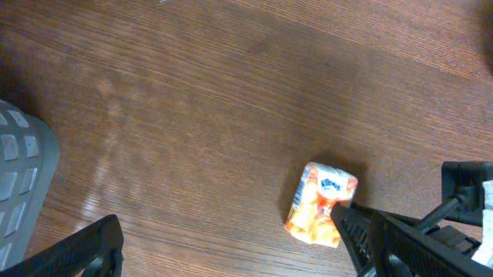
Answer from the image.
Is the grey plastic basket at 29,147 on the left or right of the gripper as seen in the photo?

left

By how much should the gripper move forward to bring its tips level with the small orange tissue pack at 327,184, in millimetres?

133

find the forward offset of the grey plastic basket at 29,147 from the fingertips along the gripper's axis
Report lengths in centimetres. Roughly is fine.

11

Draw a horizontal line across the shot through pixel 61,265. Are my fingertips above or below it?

above

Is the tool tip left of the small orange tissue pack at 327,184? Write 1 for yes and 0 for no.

1

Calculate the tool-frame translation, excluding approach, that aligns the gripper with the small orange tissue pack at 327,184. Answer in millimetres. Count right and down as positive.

81, 78

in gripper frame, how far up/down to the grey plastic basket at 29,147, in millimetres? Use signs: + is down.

23

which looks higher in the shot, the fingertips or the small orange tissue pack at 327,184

the small orange tissue pack at 327,184

